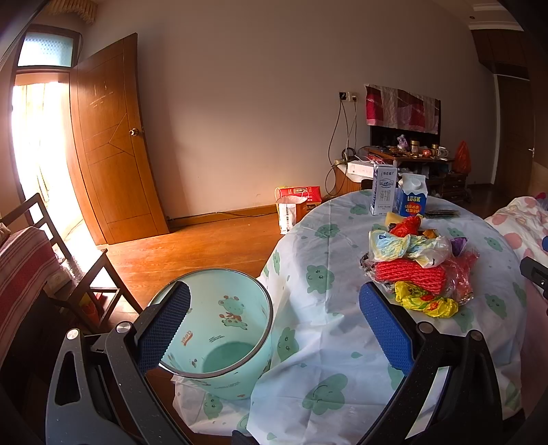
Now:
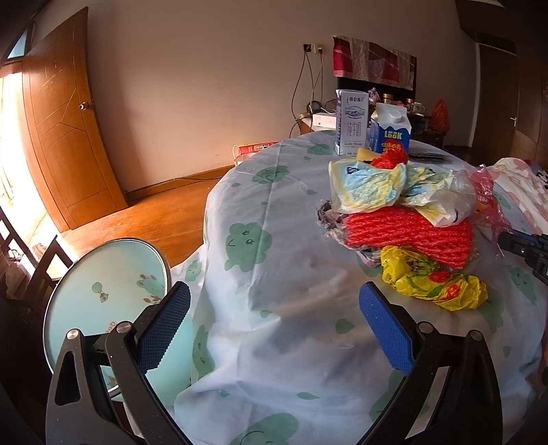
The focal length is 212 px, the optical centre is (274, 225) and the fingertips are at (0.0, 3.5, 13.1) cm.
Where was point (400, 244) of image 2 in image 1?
[404, 280]
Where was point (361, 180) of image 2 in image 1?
[386, 243]
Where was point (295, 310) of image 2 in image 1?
[349, 312]
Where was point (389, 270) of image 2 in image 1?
[398, 294]
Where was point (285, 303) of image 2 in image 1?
[344, 309]
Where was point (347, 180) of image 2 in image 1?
[378, 242]
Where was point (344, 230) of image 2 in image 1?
[375, 272]
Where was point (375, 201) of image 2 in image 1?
[392, 255]
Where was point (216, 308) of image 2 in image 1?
[299, 315]
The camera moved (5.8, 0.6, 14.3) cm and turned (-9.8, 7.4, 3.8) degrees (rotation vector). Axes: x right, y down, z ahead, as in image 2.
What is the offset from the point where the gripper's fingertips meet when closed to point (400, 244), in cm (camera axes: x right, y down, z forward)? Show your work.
Same point in image 1: (404, 280)
Lens distortion: too large to triangulate
Depth ≈ 14.2 cm
Right of the camera ≈ 9.7 cm
Down from the camera ≈ 1.5 cm
From the fingertips = (right, down, depth) - fingertips = (9.7, 1.5, 14.2) - (0.0, 3.5, 13.1) = (9.7, -2.0, 1.1) cm
Between the fingers? no
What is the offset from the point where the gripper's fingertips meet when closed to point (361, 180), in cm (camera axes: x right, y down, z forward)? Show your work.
Same point in image 1: (386, 243)
Lens distortion: too large to triangulate
Depth ≈ 16.9 cm
Right of the camera ≈ 7.5 cm
Down from the camera ≈ -3.9 cm
From the fingertips = (right, down, depth) - fingertips = (7.5, -3.9, 16.9) - (0.0, 3.5, 13.1) = (7.5, -7.4, 3.8) cm
Between the fingers? no
